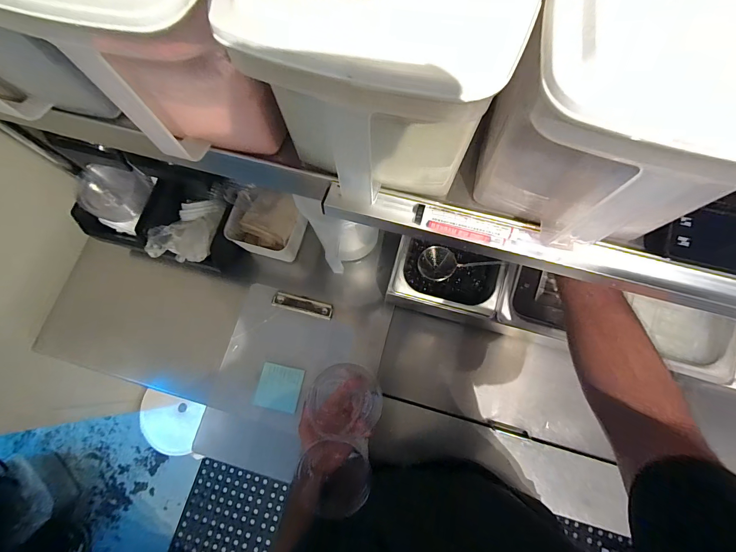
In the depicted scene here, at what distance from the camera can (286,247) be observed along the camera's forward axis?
0.601m

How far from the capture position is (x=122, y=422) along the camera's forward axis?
1.307m

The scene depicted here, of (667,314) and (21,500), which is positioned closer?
(667,314)

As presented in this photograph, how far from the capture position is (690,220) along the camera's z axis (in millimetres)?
294

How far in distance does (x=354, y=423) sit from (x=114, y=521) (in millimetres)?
1239

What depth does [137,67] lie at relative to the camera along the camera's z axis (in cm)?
25.5

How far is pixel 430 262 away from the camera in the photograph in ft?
1.965

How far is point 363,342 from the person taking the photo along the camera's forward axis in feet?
2.088

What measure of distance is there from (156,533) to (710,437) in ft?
5.429

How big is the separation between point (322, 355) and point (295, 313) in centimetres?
9.4

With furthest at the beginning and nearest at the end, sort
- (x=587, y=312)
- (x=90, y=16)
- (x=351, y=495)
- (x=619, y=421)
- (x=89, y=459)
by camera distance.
(x=89, y=459) → (x=351, y=495) → (x=587, y=312) → (x=619, y=421) → (x=90, y=16)

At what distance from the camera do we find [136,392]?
0.935 meters

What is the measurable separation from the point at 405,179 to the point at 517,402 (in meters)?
0.497

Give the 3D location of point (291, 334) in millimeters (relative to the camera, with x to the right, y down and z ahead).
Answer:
(-141, 109, 633)

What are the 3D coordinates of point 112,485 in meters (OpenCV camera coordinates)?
(-0.908, 0.746, 1.219)

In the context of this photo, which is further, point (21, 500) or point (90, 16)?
point (21, 500)

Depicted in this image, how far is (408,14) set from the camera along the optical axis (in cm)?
16.5

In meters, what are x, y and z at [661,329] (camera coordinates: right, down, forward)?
(0.455, 0.084, 0.534)

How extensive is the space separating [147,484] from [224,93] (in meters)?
1.488

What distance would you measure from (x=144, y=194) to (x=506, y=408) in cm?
73.8

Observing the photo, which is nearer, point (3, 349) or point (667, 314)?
point (667, 314)

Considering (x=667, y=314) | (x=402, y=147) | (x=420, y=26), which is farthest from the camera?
(x=667, y=314)

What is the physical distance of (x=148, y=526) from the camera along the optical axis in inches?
46.09
